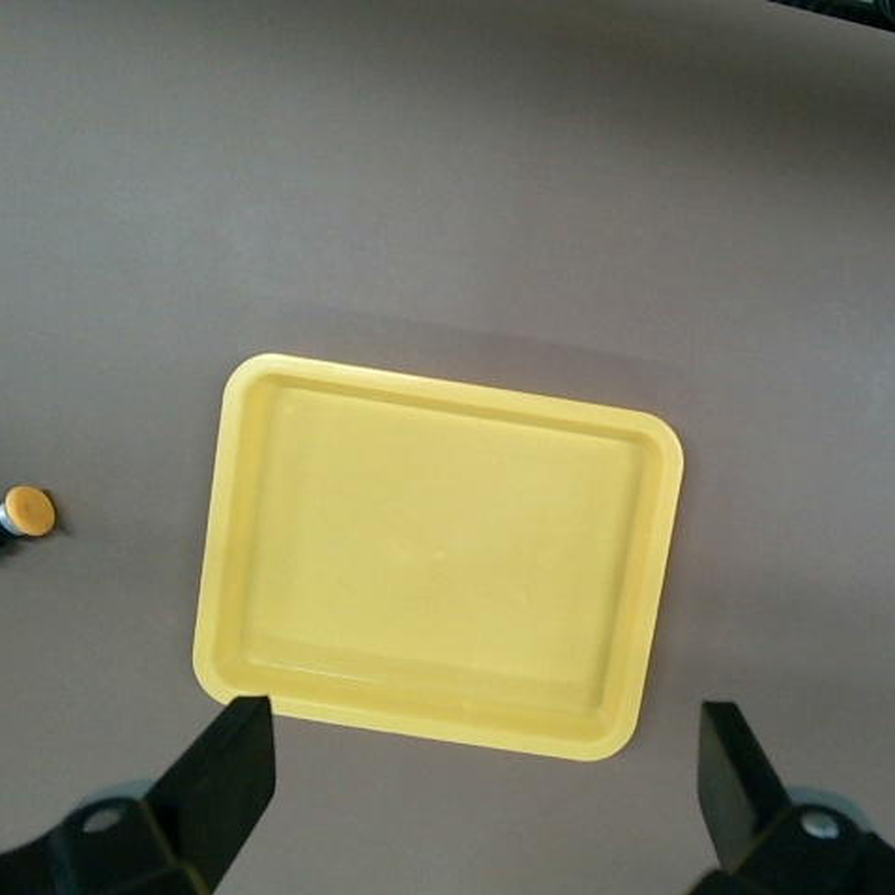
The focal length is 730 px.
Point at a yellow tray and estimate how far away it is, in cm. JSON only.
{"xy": [435, 553], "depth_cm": 55.3}
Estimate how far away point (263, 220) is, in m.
0.532
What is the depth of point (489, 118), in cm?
52.6
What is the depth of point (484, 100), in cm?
52.5
